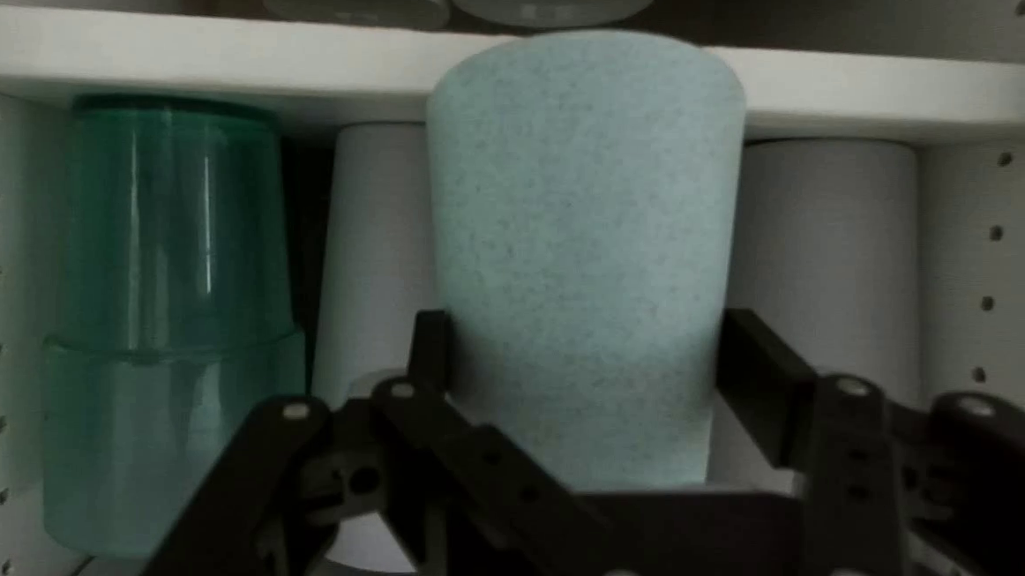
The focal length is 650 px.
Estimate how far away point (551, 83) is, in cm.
13.1
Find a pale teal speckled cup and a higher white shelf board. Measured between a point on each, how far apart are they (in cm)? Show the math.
Pale teal speckled cup: pixel (587, 118), depth ~ 13.0 cm
Higher white shelf board: pixel (337, 76), depth ~ 18.1 cm
Difference across the image ~ 6.5 cm
Depth difference = 18.1 - 13.0 = 5.1 cm
Total distance = sqrt(difference across the image**2 + depth difference**2) = sqrt(6.5**2 + 5.1**2) = 8.3 cm
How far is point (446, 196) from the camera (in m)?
0.15
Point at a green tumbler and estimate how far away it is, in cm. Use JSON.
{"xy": [175, 340], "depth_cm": 20.5}
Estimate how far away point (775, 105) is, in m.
0.19
